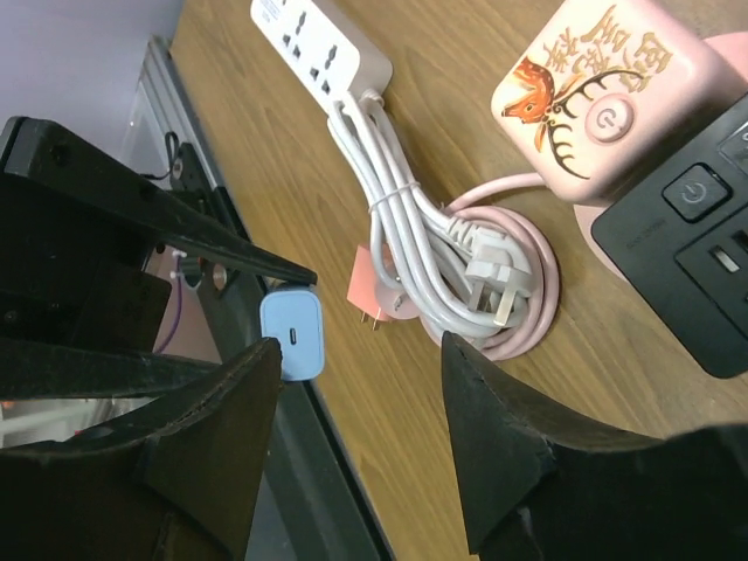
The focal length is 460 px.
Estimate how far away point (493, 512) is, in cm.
8.1
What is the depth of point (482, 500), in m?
0.091
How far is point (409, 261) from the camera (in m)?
0.248
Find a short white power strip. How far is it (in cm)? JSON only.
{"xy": [329, 53], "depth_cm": 32.0}
